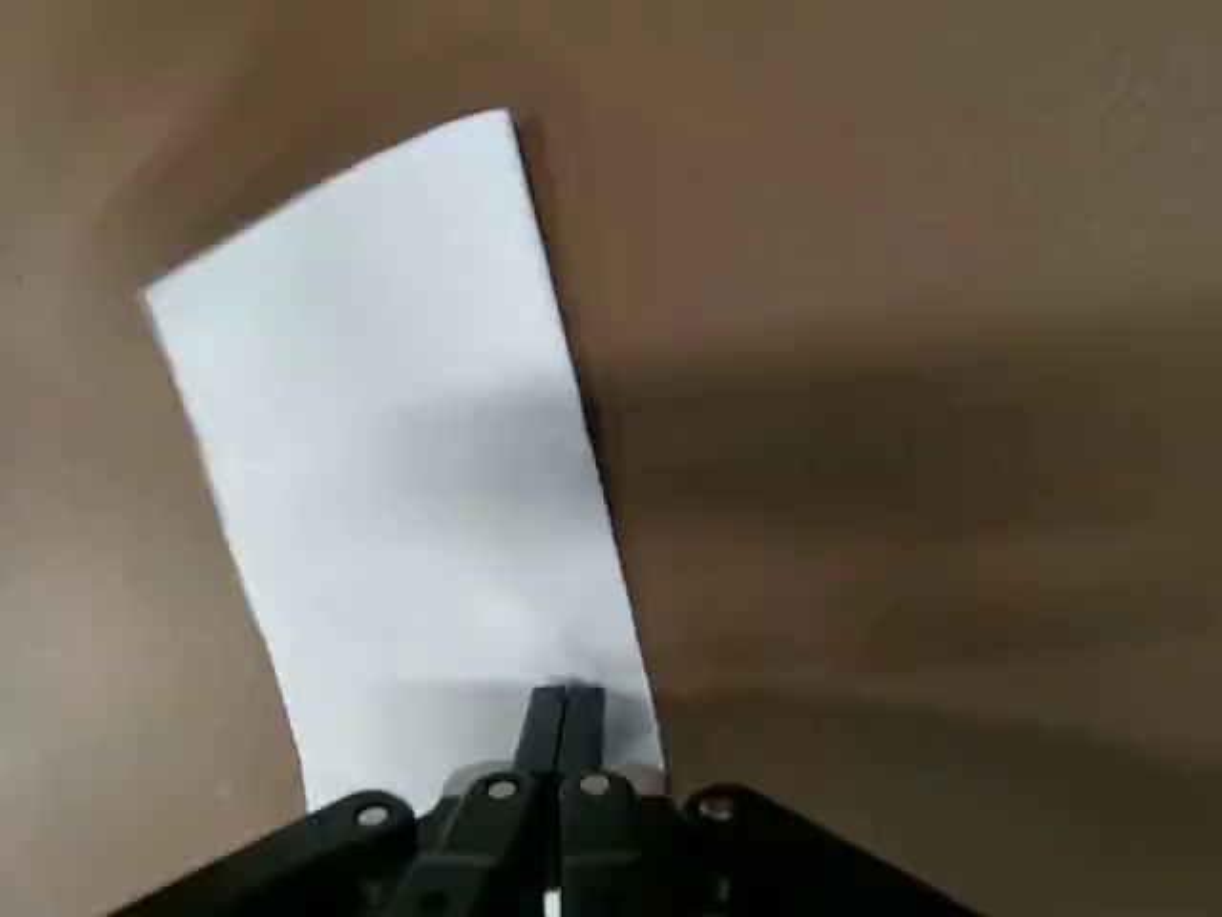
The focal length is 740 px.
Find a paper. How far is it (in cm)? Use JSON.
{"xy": [367, 352], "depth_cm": 17.2}
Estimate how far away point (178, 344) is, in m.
0.224
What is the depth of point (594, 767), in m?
0.119
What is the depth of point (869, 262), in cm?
10.9
